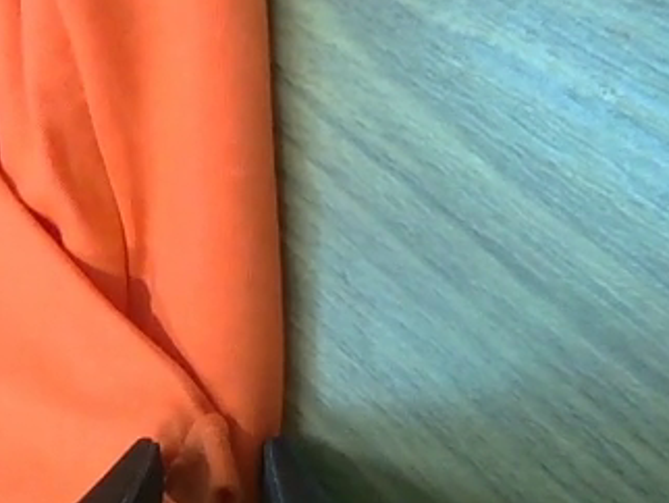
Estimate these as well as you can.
1. gap between jaw tips and the t-shirt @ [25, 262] in cm?
The distance separating the t-shirt from the fingertips is 7 centimeters.
